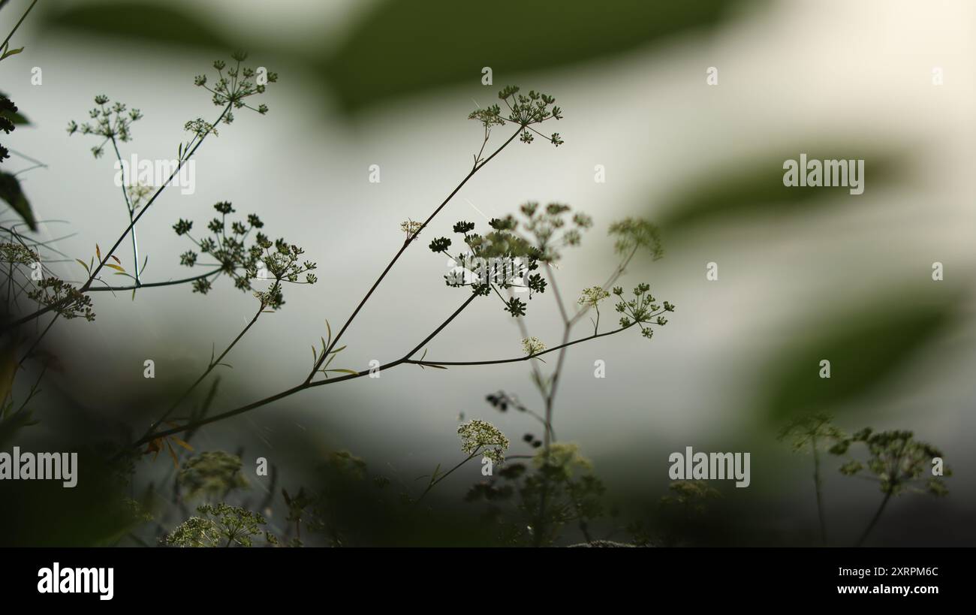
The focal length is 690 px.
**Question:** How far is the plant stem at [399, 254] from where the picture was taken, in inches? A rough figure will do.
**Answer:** 13 in

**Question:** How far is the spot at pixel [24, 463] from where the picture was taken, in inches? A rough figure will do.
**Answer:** 12 in

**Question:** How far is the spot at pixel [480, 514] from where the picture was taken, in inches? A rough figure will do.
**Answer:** 13 in

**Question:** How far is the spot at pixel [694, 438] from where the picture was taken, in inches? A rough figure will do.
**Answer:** 13 in

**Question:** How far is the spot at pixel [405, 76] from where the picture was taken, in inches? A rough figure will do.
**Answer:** 15 in

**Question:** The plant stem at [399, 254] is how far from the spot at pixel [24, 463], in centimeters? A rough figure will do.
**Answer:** 19 cm

